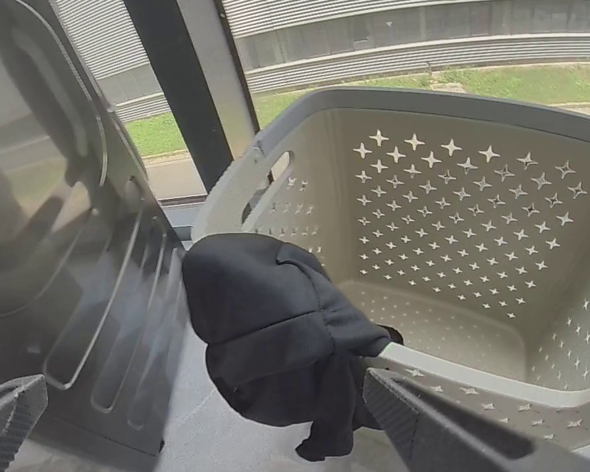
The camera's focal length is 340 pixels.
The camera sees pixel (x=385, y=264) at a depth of 509 mm.
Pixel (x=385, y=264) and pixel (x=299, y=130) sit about 242 mm from each other.
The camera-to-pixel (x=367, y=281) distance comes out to 555 mm.
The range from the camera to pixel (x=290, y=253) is 259 mm.
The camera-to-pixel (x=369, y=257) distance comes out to 515 mm.
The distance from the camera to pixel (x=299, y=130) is 377 mm.
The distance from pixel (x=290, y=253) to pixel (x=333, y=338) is 75 mm.
